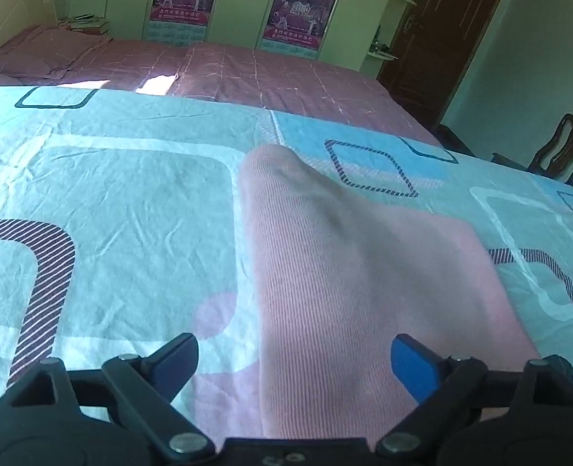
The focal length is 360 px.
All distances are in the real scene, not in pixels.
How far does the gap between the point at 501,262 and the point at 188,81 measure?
107.5 centimetres

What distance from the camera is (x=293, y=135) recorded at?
446 mm

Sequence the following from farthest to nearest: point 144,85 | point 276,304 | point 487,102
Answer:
point 487,102, point 144,85, point 276,304

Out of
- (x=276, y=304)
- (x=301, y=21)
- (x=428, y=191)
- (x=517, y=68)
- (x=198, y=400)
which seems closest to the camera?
(x=198, y=400)

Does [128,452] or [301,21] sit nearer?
[128,452]

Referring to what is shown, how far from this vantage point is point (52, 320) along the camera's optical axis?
18.7cm

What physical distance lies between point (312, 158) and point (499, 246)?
254 mm

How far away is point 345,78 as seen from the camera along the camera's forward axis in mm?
1637

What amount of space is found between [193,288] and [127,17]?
2361 millimetres

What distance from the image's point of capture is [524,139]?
234.2 centimetres

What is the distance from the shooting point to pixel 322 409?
16.2 cm

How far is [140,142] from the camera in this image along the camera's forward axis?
1.145 feet

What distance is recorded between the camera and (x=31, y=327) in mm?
178

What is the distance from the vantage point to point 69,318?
19.2 cm

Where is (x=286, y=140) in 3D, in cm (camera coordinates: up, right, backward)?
(11.3, 0.0, -43.1)

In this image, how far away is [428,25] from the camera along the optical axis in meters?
2.587

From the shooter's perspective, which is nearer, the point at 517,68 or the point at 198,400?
the point at 198,400

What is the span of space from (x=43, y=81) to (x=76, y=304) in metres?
1.249

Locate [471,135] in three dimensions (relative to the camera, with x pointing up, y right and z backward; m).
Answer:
(0.927, 1.705, -2.967)

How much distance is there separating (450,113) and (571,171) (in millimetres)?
1589

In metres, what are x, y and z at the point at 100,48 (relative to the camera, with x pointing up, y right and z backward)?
(0.889, -0.884, -1.395)

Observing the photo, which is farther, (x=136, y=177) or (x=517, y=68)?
(x=517, y=68)

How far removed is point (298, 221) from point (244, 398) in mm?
117
